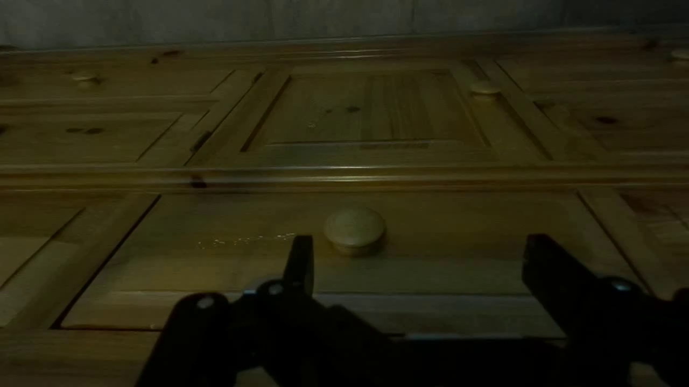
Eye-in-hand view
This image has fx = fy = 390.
- Is the round wooden knob at (354, 228) nearer the camera than the panelled door at (371, 113), or is it the reverse?
- The round wooden knob, by the look of it.
- How wide must the gripper open to fit around the round wooden knob at (354, 228)? (in millimeters)
- Around 46 mm, I'd say.
- Calculate the distance from the panelled door at (371, 113) to the round wooden knob at (354, 228). (in millimeters)
- Just about 278 mm.
